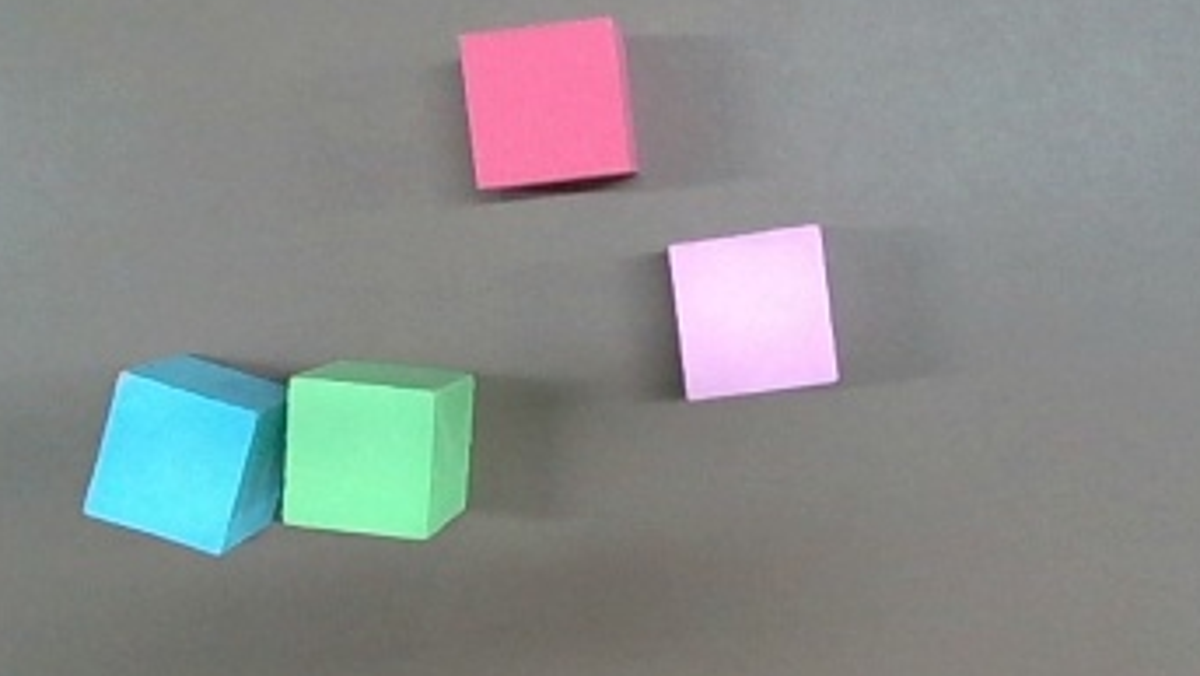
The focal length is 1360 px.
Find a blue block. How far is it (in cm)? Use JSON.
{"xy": [190, 464], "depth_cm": 53.3}
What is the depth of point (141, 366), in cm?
59.3
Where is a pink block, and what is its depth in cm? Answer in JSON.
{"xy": [547, 85], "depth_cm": 52.2}
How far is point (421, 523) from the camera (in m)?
0.532
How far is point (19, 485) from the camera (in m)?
0.599
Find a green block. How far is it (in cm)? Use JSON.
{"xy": [376, 429], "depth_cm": 53.0}
